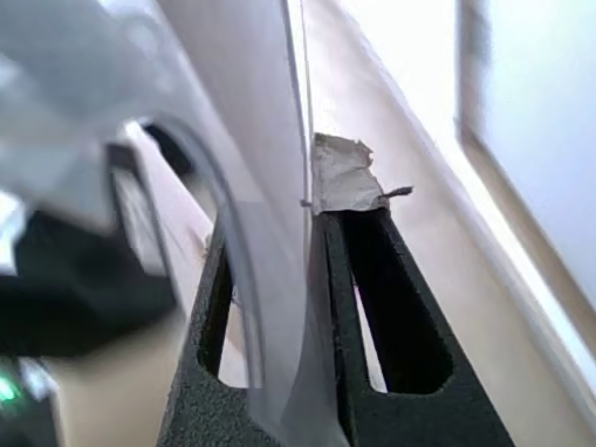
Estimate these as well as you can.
1. Which is closer to where the photo was taken from, the spot at pixel (570, 404) or the spot at pixel (589, 61)?
the spot at pixel (589, 61)
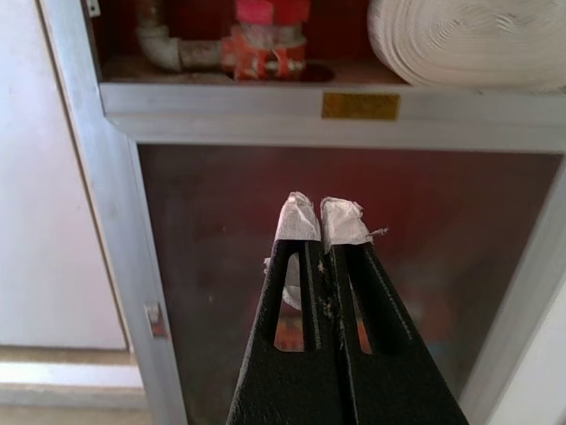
2. Which is closer to where the photo was taken from, the spot at pixel (155, 213) or the spot at pixel (417, 18)?
the spot at pixel (417, 18)
